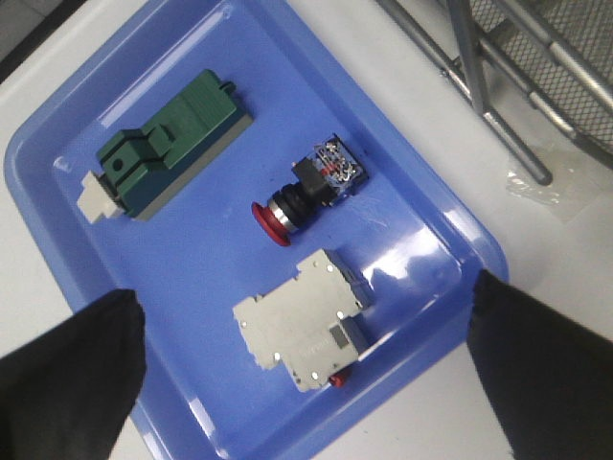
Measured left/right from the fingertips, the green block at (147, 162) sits 10 cm to the left.
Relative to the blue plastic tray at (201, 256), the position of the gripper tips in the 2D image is lower.
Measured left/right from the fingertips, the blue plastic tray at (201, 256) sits 7 cm to the left.
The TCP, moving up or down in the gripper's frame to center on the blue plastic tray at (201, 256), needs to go 8 cm down.
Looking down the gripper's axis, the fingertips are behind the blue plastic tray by 21 cm.
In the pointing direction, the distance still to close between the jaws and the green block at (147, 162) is 21 cm.
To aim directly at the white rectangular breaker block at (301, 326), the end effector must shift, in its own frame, down.
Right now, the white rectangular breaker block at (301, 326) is 16 cm from the gripper tips.
